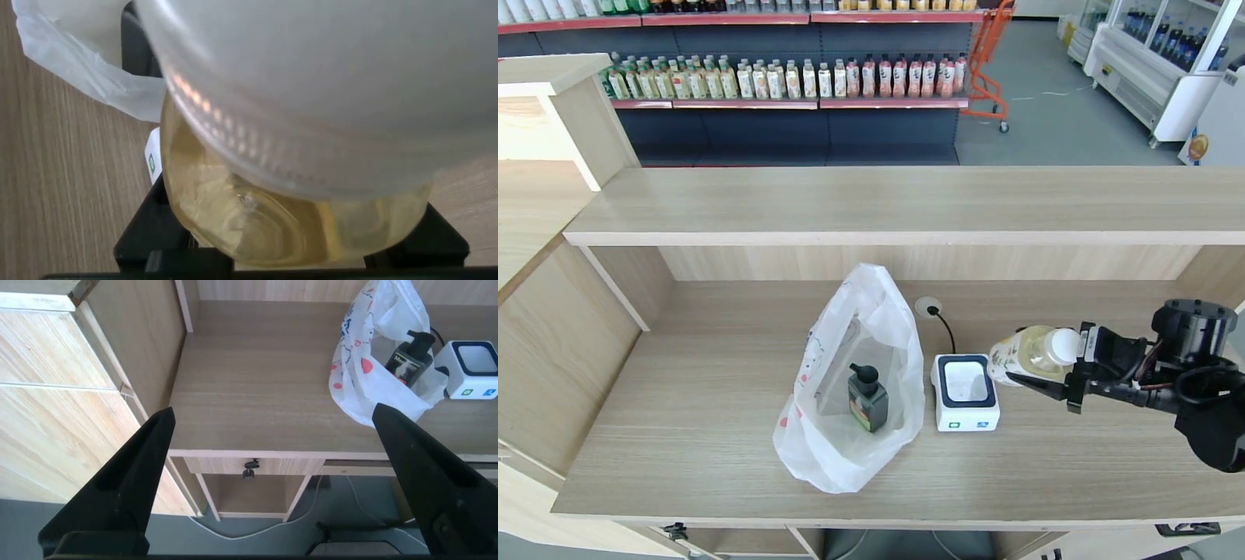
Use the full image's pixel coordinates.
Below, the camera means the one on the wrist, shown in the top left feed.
depth to the bag at [86, 63]: 240 millimetres
lens-to-point at [79, 57] distance: 239 millimetres
farther one between the point at [111, 173] and the point at [490, 208]: the point at [490, 208]
